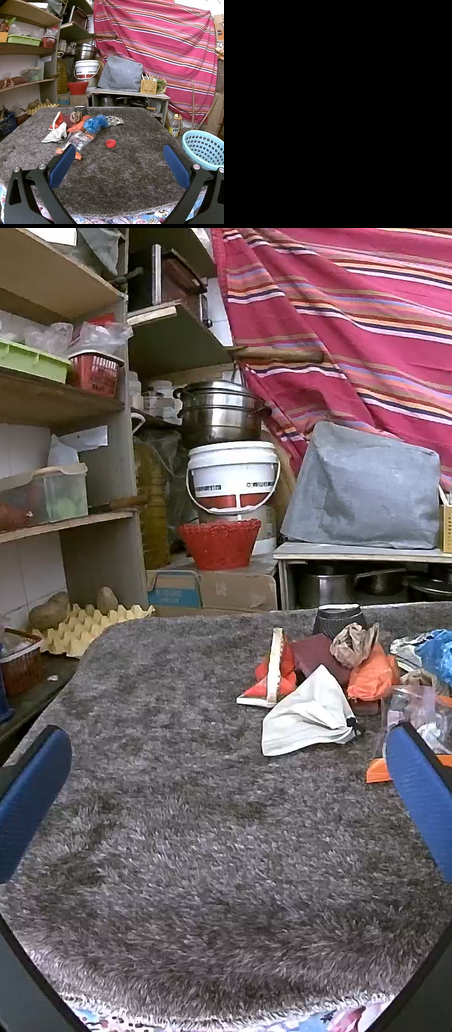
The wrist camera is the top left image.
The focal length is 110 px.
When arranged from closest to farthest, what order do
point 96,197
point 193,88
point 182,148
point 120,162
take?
point 96,197
point 120,162
point 182,148
point 193,88

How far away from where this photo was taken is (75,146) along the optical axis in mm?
294

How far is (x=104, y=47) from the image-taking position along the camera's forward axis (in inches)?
48.29

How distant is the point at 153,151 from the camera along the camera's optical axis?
288 mm

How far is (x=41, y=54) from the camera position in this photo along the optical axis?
2.630 ft

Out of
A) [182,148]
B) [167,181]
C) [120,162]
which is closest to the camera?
[167,181]

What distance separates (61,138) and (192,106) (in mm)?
1594

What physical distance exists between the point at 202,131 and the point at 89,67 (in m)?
1.189

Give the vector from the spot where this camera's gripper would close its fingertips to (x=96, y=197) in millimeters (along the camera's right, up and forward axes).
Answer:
(-44, -128, 27)

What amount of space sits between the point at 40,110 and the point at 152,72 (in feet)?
4.089

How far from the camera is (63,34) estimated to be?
0.917 metres

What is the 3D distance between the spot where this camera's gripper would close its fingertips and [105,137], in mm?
247

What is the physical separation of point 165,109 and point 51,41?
1.271 meters

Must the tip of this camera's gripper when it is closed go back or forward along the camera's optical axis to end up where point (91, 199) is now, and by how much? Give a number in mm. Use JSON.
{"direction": "forward", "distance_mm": 21}

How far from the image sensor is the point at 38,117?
503 mm

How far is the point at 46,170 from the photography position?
0.208ft

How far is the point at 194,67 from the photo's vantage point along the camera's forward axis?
41.30 inches

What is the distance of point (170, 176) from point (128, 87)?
0.933 metres

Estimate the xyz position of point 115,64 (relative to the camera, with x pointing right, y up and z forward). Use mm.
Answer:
(29, 488, 1017)

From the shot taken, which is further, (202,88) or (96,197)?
(202,88)

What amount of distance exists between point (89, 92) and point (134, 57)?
71.0 centimetres

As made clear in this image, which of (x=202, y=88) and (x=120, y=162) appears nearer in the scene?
(x=120, y=162)

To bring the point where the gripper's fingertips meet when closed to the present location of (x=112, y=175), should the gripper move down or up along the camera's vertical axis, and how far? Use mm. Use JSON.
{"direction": "down", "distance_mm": 108}

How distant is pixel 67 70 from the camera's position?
1.192 meters

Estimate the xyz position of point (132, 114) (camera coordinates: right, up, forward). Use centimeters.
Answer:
(11.2, -1.6, 57.6)

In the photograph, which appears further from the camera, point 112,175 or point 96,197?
point 112,175

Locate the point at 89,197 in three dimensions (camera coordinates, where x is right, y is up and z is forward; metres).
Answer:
(-0.047, -0.166, 0.154)
